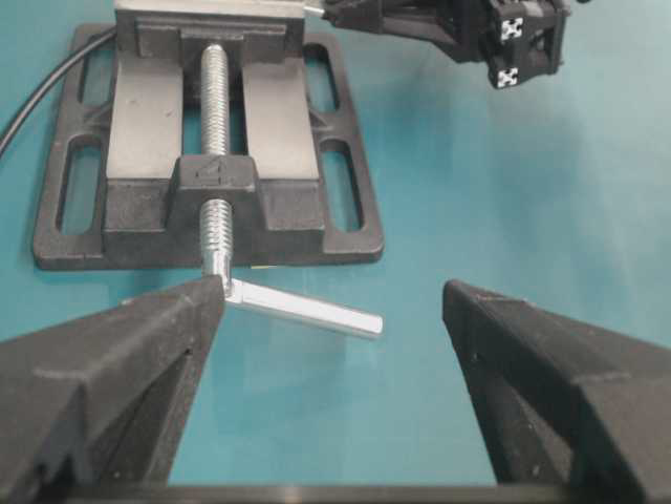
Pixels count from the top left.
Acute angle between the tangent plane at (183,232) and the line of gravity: 2°
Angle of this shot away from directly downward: 41°
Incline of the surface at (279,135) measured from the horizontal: 2°
